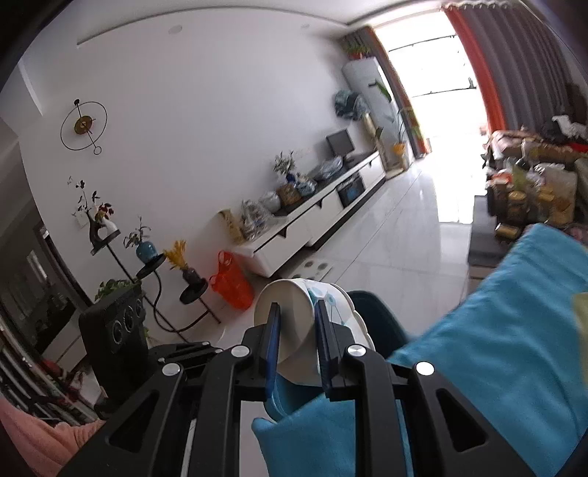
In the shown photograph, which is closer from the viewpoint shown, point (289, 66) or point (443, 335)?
point (443, 335)

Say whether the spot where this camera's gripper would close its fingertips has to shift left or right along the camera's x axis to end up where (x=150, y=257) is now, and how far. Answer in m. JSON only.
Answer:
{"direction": "left", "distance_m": 0.876}

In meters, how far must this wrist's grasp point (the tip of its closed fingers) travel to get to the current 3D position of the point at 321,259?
1.642

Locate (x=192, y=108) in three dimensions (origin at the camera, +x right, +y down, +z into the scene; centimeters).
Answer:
(-83.7, -118.0, 140.7)

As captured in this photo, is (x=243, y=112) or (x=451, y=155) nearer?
(x=243, y=112)

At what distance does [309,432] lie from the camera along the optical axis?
0.491ft

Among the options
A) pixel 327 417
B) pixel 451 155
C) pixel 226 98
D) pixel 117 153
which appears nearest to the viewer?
pixel 327 417

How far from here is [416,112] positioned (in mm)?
2562

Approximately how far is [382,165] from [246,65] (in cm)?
200.8

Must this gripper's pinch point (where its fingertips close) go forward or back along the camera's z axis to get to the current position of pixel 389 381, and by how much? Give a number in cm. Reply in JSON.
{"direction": "back", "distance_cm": 7.0}

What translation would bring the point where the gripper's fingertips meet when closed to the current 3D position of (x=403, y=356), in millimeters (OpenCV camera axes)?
(99, 59, 48)

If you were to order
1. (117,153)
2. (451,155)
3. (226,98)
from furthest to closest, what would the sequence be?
(451,155), (226,98), (117,153)

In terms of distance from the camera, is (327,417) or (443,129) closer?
(327,417)

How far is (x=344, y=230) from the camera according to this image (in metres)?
1.998

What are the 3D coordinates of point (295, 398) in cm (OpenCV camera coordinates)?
(-0.1, 20.5, 27.5)

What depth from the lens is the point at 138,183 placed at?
1.256 meters

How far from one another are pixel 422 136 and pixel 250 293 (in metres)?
3.213

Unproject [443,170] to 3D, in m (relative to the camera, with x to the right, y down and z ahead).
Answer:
(1.819, -1.044, 2.231)

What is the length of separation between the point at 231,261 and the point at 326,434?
1.549 meters

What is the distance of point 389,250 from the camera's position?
149.6 cm

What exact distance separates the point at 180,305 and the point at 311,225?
120.7 cm

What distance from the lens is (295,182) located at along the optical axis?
1950 mm

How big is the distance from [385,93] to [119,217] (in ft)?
10.754

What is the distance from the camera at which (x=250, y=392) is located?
0.208 feet

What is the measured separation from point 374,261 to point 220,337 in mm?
1190

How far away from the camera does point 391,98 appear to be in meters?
2.342

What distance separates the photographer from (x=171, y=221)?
1.443 metres
